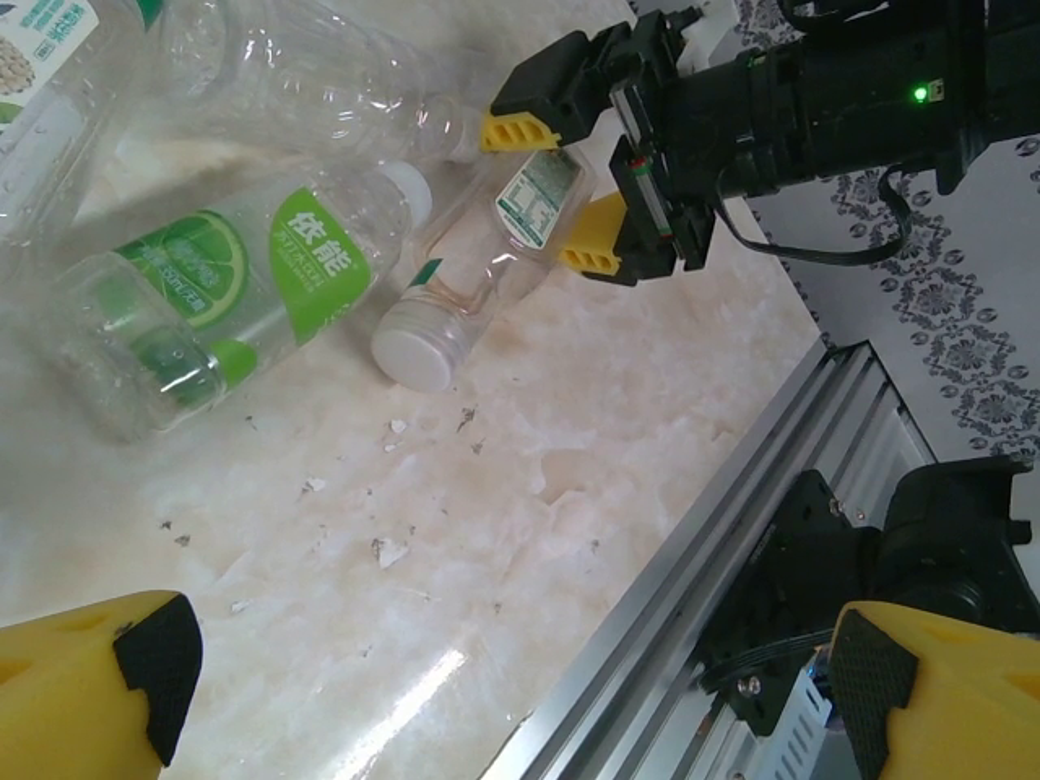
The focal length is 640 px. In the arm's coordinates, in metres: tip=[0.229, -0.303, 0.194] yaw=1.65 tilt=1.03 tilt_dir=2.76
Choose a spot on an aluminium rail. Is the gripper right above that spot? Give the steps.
Aluminium rail: pixel (699, 538)
Spot straight below the gripper: (211, 656)
Gap right in the image ≈ 0.273 m
Gap up in the image ≈ 0.077 m
Image right, in the arm's axes = (cos(yaw), sin(yaw)) = (cos(1.65), sin(1.65)) = (-0.079, 0.997)
Image up, in the arm's axes = (-sin(yaw), cos(yaw)) = (-0.997, -0.079)
Move = gap right × image right + gap up × image up = 0.273 × (-0.079, 0.997) + 0.077 × (-0.997, -0.079) = (-0.098, 0.266) m
New position = tip + move = (0.229, -0.303) + (-0.098, 0.266) = (0.131, -0.037) m
Length of the move = √((-0.098)² + 0.266²) = 0.283 m
Lined up (within 0.02 m)? 0.283 ≥ 0.02, so no
